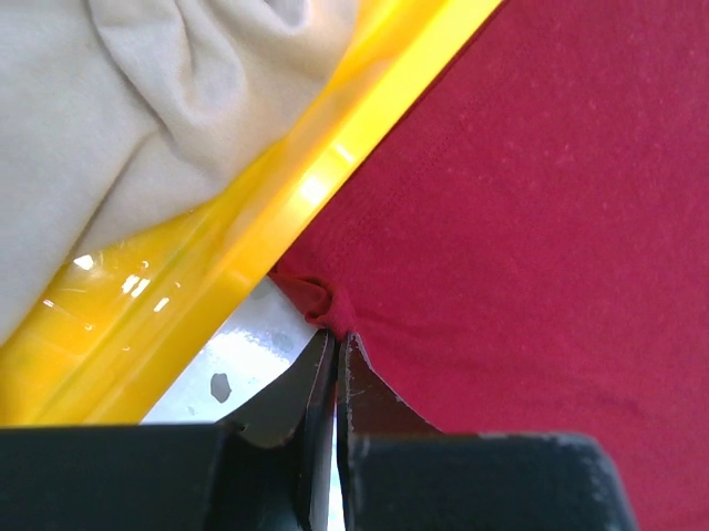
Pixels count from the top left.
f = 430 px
* **the cloth at pixel <532, 199> depth from viewpoint:** 22.4 cm
* **the spot at <134, 384> z distance from camera:** 11.0 cm
* **Euclidean the cloth at pixel <532, 199>–the spot at <531, 242>:** 2.3 cm
* **the spot at <471, 305> range from camera:** 22.5 cm
* **distance the spot at <536, 299> to the spot at <134, 384>:** 20.4 cm
